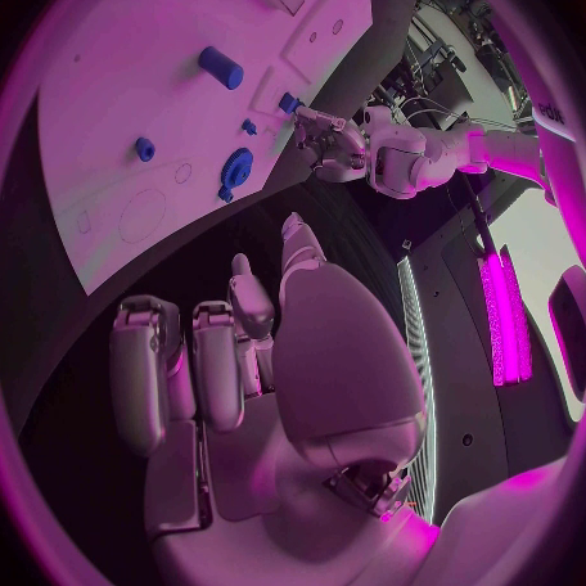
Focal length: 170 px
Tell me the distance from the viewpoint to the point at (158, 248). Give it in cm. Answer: about 22.3 cm
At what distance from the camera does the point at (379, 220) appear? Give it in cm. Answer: about 237.5 cm
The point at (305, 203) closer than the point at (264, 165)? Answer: no
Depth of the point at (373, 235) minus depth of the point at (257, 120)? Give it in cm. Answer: about 215.8 cm
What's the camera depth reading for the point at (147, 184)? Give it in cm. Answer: about 12.5 cm
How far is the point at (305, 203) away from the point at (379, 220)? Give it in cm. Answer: about 163.5 cm
